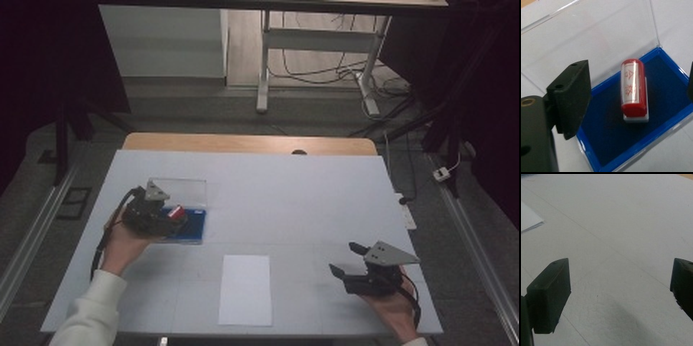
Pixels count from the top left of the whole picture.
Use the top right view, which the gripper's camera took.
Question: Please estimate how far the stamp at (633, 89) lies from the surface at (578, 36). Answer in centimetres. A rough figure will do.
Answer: 15

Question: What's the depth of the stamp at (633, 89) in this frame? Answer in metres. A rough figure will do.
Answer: 0.11

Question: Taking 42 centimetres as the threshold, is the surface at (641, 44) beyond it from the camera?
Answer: No.

